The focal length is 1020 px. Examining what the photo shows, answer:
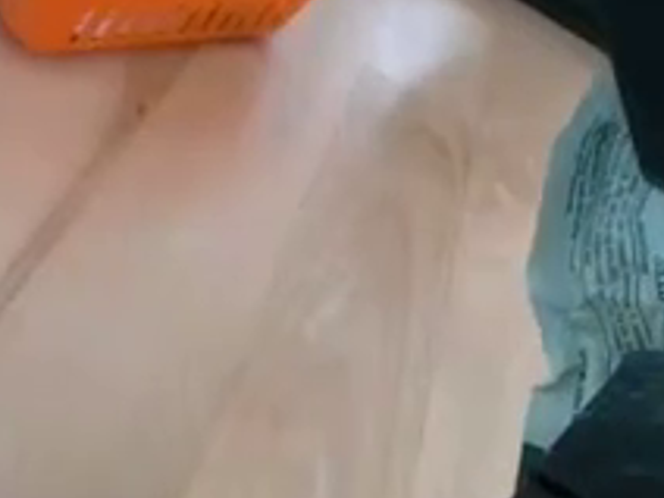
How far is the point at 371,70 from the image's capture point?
358 mm

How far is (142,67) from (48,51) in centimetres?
2.6

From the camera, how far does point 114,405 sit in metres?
0.220

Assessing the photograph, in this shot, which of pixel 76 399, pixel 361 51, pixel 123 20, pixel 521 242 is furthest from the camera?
pixel 361 51

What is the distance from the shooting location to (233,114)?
0.305m

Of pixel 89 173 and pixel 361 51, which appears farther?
pixel 361 51

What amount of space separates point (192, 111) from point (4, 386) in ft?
0.357

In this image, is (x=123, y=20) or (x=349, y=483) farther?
(x=123, y=20)

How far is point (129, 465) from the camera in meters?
0.212

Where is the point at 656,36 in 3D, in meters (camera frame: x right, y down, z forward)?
(0.031, -0.021, 0.094)

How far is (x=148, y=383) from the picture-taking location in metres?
0.227

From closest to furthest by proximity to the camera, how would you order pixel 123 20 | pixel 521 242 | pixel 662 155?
pixel 662 155 → pixel 123 20 → pixel 521 242

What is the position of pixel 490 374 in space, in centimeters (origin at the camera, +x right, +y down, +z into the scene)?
(4.3, 3.4, 27.5)

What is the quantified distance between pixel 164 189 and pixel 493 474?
109 millimetres

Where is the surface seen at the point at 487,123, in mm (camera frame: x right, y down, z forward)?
(57, -46, 368)

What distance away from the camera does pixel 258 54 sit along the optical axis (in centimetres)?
33.3

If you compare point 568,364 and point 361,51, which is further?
point 361,51

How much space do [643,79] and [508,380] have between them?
18.9 cm

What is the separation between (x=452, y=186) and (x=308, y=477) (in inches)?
5.19

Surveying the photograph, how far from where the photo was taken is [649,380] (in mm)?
91

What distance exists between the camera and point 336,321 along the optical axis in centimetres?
26.4

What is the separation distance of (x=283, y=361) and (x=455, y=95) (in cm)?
16.1

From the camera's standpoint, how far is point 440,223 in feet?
1.025
